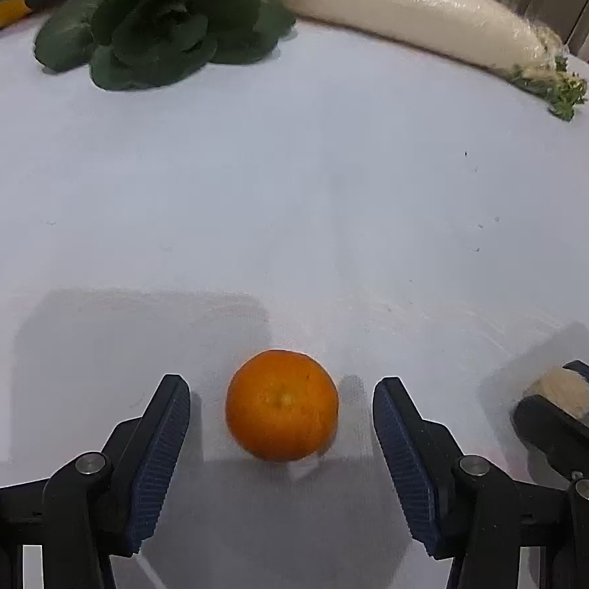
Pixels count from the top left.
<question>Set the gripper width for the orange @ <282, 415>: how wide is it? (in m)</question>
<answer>0.032 m</answer>
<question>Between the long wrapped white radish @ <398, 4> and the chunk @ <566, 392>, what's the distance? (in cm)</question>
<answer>29.0 cm</answer>
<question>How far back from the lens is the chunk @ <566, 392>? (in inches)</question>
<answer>5.0 in</answer>
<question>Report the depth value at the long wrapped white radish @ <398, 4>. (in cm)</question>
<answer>25.3 cm</answer>
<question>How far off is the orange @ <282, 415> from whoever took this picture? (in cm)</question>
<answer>10.6 cm</answer>
